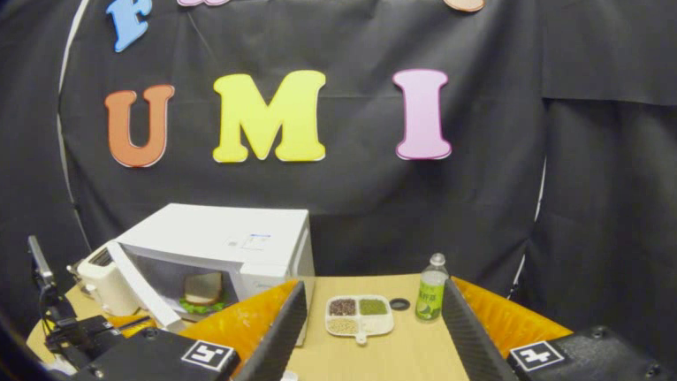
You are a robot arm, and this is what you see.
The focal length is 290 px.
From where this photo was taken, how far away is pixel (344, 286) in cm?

77.0 cm.

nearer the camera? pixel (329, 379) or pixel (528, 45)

Pixel (329, 379).

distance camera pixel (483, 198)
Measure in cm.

86.8 cm.

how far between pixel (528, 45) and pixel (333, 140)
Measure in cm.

78.9 cm.

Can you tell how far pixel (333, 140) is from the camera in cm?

84.7 cm.

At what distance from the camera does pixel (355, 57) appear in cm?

77.4 cm.

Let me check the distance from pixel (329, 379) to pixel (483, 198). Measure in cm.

77.5 cm.

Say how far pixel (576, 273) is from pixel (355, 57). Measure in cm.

106.0 cm.

